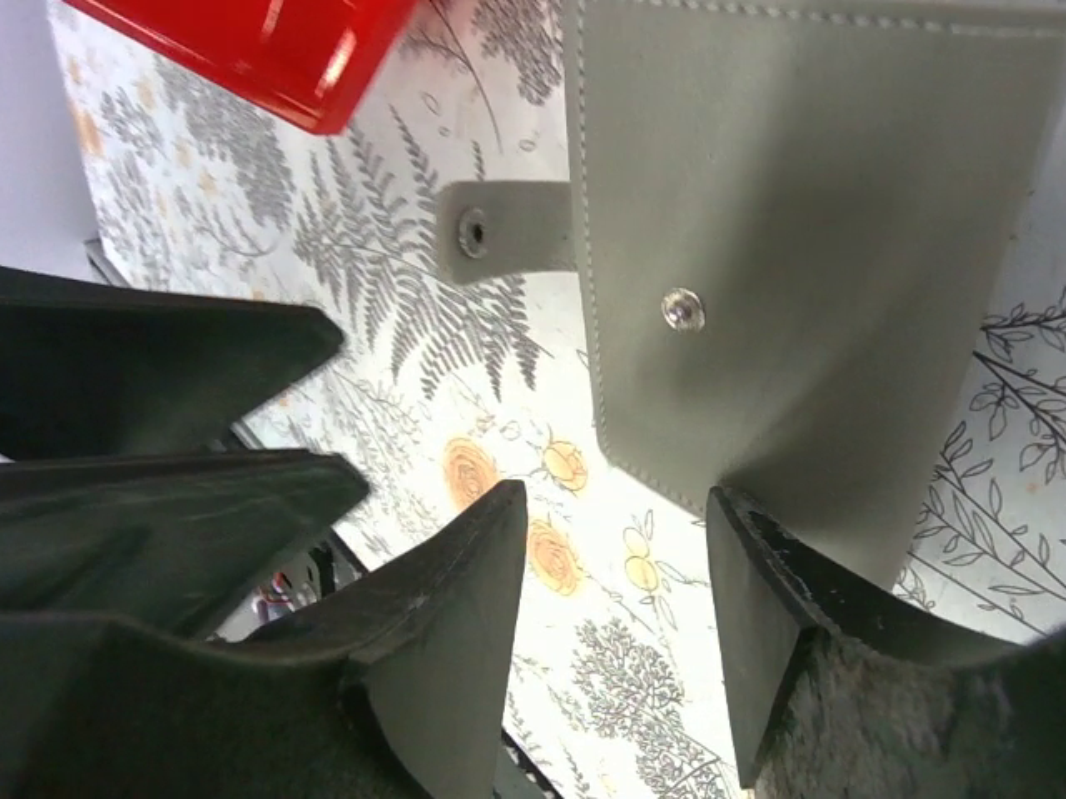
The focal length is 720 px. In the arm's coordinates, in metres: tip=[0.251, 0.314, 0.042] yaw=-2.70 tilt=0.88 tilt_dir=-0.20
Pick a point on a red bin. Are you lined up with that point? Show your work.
Red bin: pixel (287, 50)
Spot straight below the gripper: (667, 469)
Error right in the image ≈ -0.104 m
Error up in the image ≈ 0.089 m
Image right, in the arm's axes = (cos(yaw), sin(yaw)) = (cos(-2.70), sin(-2.70)) = (-0.904, -0.427)
Image up, in the arm's axes = (-sin(yaw), cos(yaw)) = (0.427, -0.904)
Move = error right × image right + error up × image up = -0.104 × (-0.904, -0.427) + 0.089 × (0.427, -0.904) = (0.132, -0.036) m
New position = tip + move = (0.251, 0.314) + (0.132, -0.036) = (0.383, 0.278) m
Distance to move = √(0.132² + (-0.036)²) = 0.137 m
Lined up (within 0.02 m)? 0.137 ≥ 0.02, so no
